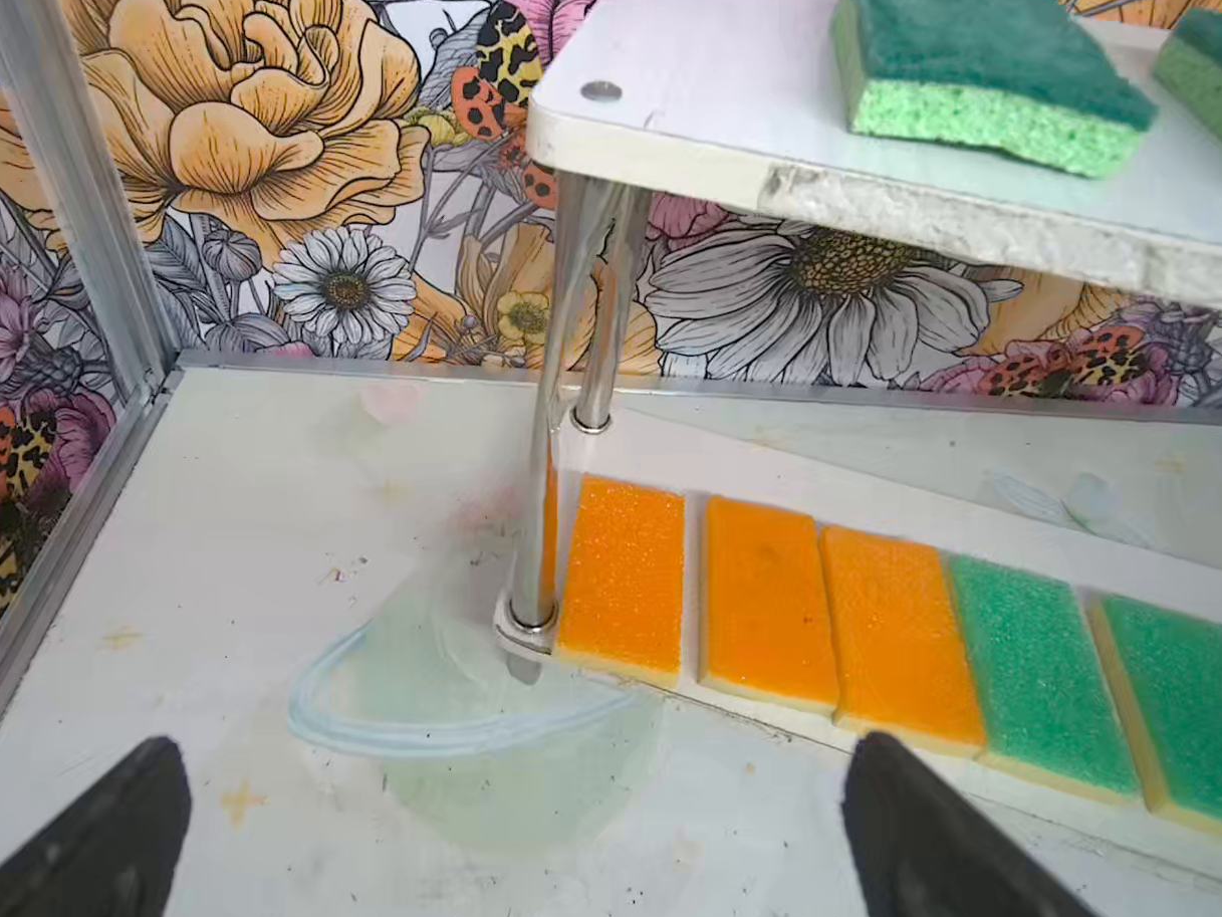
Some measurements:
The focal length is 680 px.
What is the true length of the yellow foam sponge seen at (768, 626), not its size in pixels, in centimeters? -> 11.4 cm
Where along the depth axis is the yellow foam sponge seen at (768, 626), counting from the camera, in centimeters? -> 37.8 cm
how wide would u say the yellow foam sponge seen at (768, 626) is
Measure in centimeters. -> 7.1 cm
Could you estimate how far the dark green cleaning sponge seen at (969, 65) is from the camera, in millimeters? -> 178 mm
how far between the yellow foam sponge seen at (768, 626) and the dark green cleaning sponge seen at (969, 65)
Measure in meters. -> 0.285 m
